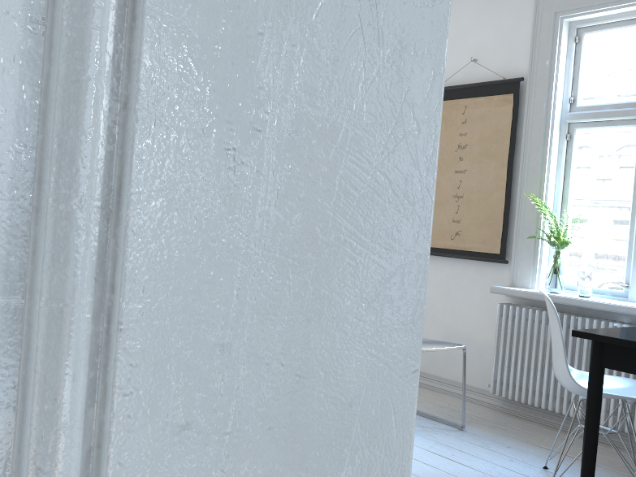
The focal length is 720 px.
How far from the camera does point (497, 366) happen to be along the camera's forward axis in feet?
14.3

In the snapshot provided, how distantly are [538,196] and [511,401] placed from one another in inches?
48.6

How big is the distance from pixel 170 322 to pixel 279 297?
37 millimetres

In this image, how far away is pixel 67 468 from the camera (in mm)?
183

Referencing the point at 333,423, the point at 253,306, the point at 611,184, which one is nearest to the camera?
the point at 253,306

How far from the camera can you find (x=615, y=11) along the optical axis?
4.06 m

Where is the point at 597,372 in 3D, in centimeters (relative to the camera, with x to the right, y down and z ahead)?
(90, 43, 236)

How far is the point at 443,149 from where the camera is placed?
4.84m

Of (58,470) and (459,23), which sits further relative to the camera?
(459,23)

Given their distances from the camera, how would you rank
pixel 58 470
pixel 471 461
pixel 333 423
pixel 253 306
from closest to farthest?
pixel 58 470, pixel 253 306, pixel 333 423, pixel 471 461

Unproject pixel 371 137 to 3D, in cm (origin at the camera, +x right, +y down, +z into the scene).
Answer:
(2, -3, 24)

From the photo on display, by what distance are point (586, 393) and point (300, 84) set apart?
307 cm

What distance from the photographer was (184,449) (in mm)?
203

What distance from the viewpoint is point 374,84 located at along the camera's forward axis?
241 mm

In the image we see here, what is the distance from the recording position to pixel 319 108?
23 cm

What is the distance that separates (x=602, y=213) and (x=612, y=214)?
6 centimetres

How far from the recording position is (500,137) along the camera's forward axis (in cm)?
451

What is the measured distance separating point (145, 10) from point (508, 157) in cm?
446

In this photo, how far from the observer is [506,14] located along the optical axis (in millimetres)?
4569

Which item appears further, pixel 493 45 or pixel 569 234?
pixel 493 45

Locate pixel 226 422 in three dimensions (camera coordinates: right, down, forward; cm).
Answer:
(-3, 5, 21)

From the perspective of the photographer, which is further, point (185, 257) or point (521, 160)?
point (521, 160)

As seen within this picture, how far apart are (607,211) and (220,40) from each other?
4267 millimetres
